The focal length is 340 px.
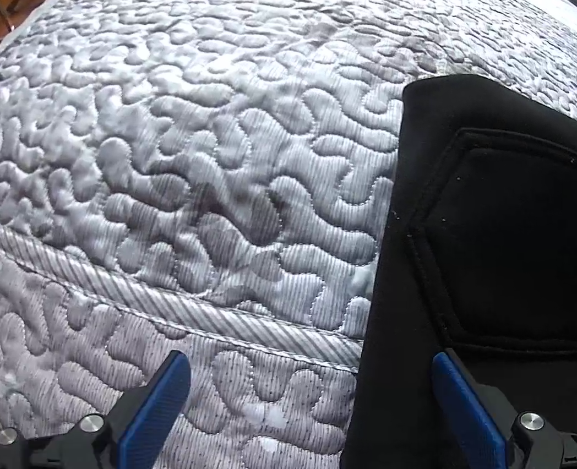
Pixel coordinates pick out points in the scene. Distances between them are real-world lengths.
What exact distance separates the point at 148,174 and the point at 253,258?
0.073 m

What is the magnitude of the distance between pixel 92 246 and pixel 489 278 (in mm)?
185

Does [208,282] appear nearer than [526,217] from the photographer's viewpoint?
No

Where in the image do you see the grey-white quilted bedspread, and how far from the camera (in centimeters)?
[157,150], 17.2 centimeters

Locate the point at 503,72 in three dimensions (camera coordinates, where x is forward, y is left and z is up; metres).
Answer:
(0.245, -0.197, 0.158)

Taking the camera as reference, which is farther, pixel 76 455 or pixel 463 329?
pixel 463 329

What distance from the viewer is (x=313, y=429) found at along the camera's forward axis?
0.440ft

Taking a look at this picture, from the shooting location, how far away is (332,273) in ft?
0.531

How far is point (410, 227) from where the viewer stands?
12.4cm

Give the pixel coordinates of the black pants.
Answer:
(521, 249)

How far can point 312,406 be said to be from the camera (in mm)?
139

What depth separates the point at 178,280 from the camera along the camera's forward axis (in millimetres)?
157

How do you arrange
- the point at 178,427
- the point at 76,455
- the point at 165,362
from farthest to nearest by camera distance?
the point at 178,427 → the point at 165,362 → the point at 76,455

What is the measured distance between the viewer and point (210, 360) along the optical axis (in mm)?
144

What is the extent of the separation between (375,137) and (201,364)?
15.2 centimetres

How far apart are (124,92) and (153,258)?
0.113m

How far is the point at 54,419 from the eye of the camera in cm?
11.8

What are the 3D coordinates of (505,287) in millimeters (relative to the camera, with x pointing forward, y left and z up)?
(111, -84, -19)

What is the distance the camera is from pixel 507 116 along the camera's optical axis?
12.0 cm
